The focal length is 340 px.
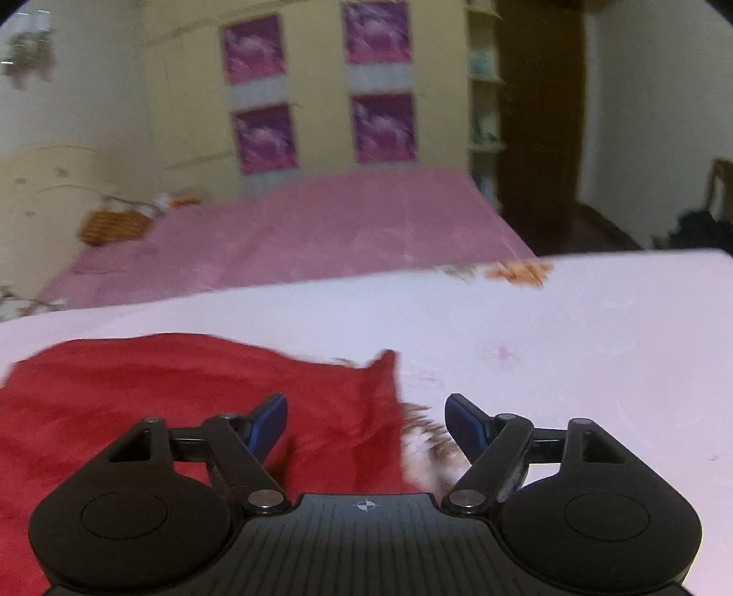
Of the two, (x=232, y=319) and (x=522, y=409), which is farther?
(x=232, y=319)

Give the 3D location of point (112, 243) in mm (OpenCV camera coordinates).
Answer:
(-1216, -362, 1271)

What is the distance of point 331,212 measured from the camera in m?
1.268

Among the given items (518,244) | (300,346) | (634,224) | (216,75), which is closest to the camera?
(300,346)

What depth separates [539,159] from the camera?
2501 millimetres

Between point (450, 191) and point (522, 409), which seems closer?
point (522, 409)

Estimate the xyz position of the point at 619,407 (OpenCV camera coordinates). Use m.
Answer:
(0.183, 0.064, 0.195)

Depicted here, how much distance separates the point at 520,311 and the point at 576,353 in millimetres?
68

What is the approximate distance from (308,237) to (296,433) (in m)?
0.978

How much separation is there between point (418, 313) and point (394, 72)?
2057 millimetres

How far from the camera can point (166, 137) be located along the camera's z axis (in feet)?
5.917

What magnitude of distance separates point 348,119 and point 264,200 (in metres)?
0.898

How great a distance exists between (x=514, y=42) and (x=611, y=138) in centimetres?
114.4

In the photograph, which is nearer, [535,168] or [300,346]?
[300,346]

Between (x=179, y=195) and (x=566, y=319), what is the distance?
2.463 meters

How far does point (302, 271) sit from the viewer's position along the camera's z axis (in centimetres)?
90.2

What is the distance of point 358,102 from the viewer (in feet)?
5.964

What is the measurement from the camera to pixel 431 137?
197.6 cm

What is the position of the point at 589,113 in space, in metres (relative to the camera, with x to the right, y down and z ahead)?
(1.979, -1.841, 2.172)

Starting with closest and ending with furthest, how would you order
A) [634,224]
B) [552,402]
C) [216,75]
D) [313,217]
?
[552,402], [313,217], [216,75], [634,224]

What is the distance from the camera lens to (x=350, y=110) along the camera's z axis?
185.1 centimetres

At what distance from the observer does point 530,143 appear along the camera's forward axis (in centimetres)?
240.8

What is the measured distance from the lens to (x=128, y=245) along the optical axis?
126.3 cm
